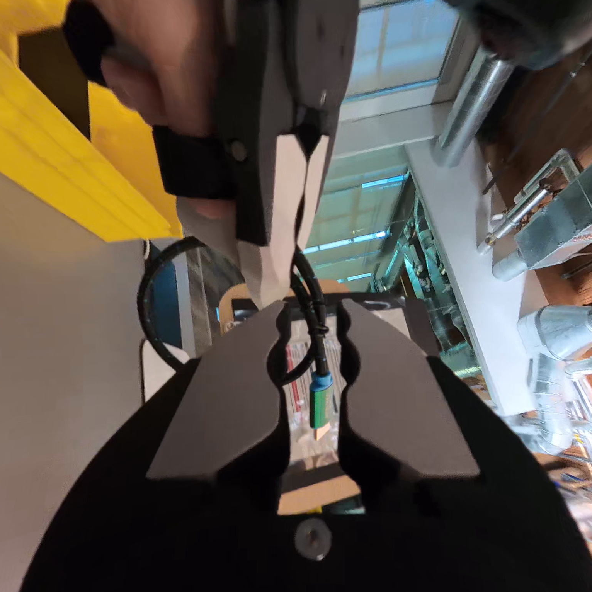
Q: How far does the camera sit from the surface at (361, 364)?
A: ~9.0 centimetres
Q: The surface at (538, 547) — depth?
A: ~4.6 centimetres
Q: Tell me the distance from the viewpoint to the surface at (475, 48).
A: ~299.2 centimetres
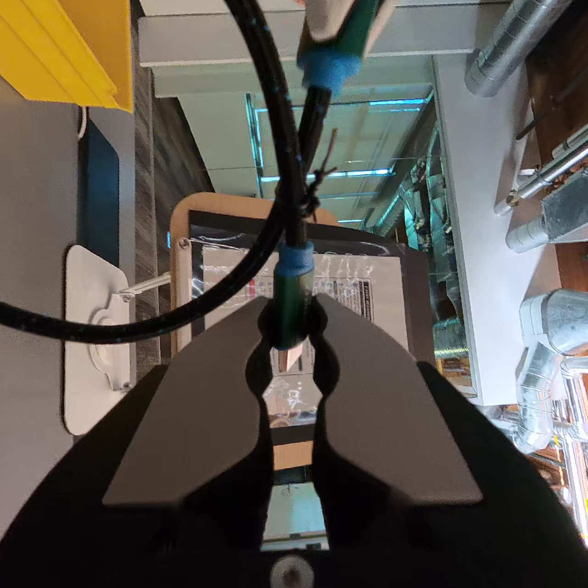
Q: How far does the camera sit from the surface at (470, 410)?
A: ~8.0 centimetres
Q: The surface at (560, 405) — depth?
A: ~265.4 centimetres
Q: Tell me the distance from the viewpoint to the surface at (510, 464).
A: ~6.7 centimetres
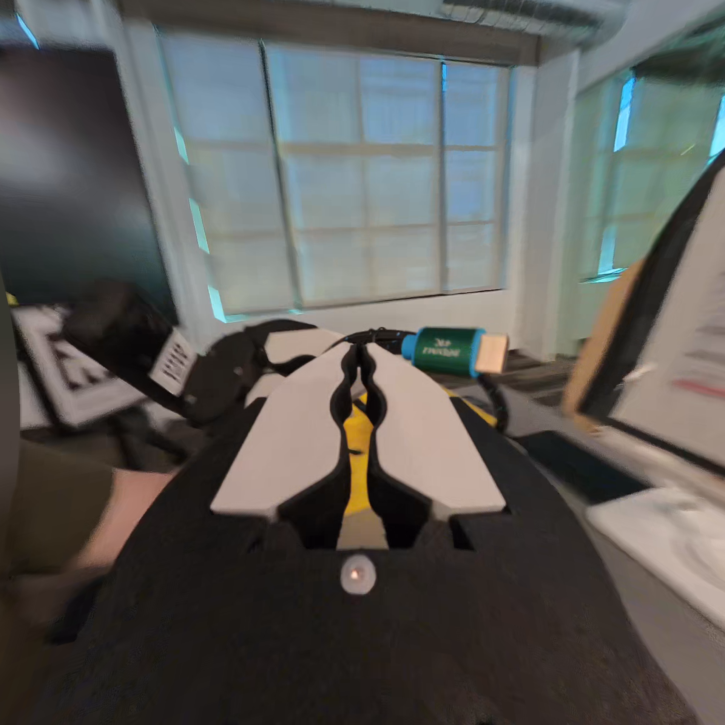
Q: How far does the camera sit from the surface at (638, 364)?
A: ~35.4 centimetres
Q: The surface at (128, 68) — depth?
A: ~202.4 centimetres
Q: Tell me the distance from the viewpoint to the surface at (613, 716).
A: ~3.7 centimetres
